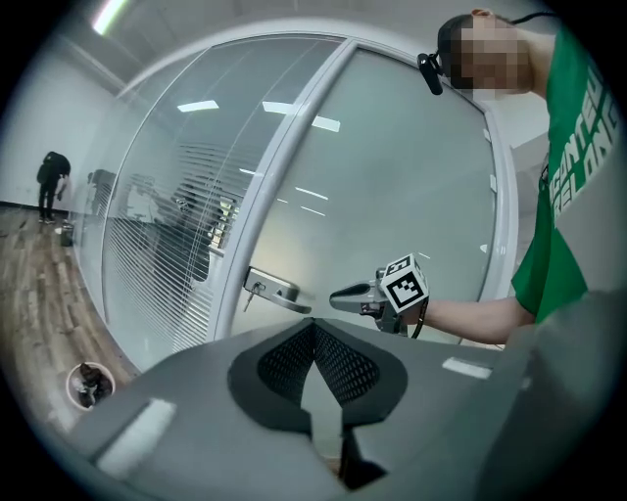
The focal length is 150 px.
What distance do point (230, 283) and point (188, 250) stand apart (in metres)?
0.195

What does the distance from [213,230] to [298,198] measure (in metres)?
0.283

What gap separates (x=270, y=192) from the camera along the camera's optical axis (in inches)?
16.26

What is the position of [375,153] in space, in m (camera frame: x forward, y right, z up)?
(0.413, 0.201, 0.311)

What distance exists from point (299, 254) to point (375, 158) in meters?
0.394

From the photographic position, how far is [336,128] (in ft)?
1.360

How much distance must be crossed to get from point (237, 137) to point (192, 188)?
233mm

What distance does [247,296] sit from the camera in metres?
0.432

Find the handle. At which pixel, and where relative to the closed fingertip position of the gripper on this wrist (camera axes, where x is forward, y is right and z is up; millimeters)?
(280, 295), offset (315, -107, -87)

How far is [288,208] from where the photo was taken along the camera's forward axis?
42.7cm

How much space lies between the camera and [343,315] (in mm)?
430

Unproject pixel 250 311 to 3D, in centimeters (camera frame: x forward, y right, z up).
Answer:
(43.3, -20.4, -20.4)

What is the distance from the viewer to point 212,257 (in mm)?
408

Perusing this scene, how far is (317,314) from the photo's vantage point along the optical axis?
42.9cm

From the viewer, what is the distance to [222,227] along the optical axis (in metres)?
0.404
